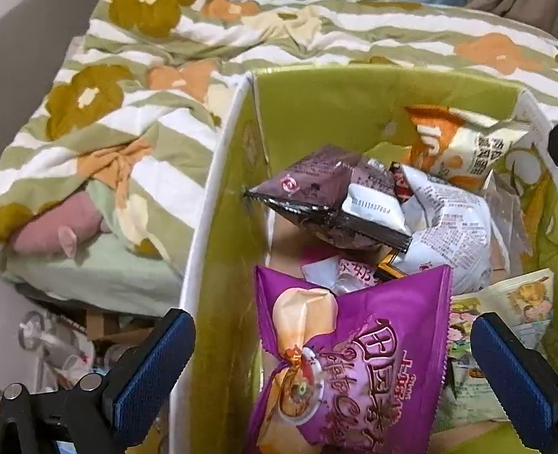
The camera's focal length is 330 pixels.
**The green-lined cardboard box located at x=336, y=106 is how far from the camera, in centimetres?**
26 cm

**The white bag located at x=448, y=229 is how far from the camera, in centimetres?**
20 cm

**The brown bag located at x=331, y=202 is how far from the camera, in centimetres?**
21 cm

**The purple chip bag located at x=352, y=362 is how far from the camera, in centimetres?**
13 cm

**The point at x=548, y=129 is how far from the camera, in centimetres?**
18 cm

**The point at x=219, y=192 is how far from the camera, in centimetres?**
19 cm

